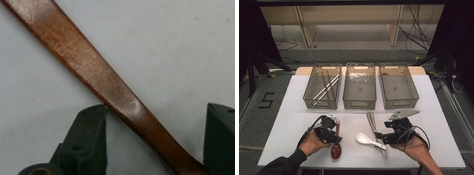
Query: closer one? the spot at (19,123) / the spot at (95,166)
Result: The spot at (95,166).
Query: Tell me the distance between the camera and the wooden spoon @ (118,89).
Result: ~10.6cm.
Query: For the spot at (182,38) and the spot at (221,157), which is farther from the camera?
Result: The spot at (182,38).
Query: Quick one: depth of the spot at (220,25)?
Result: ~12.2cm.
